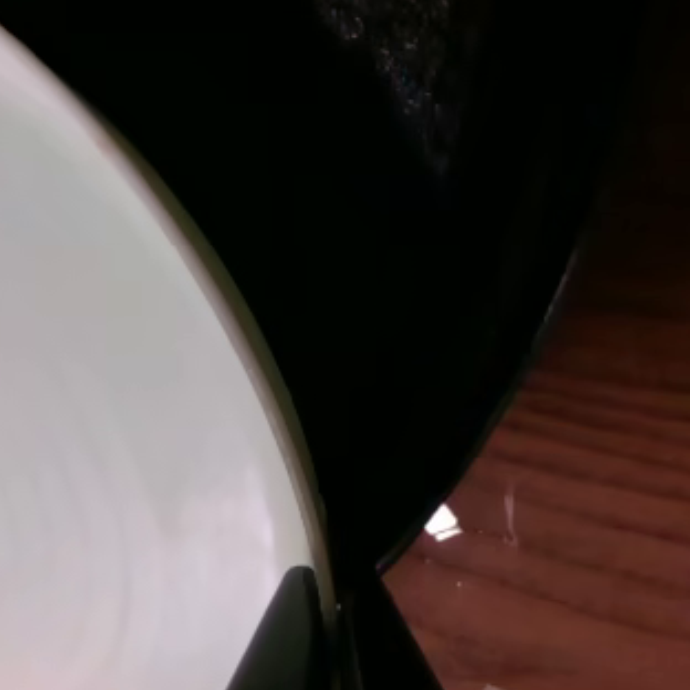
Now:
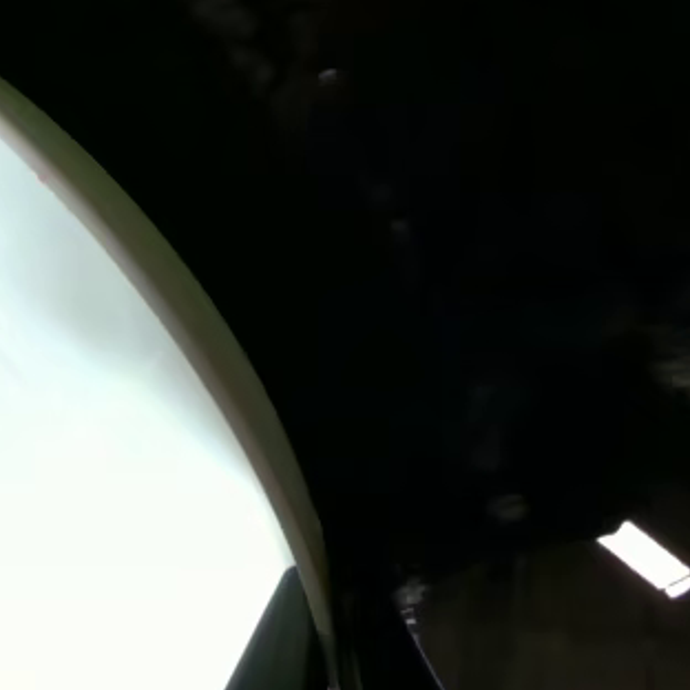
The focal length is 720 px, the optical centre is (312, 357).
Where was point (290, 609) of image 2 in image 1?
on the gripper
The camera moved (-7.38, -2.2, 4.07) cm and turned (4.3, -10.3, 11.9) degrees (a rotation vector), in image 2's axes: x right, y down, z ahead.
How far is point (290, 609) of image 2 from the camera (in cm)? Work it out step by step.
In image 1: it moves with the camera, so can't triangulate
Depth by eye ~ 7.8 cm
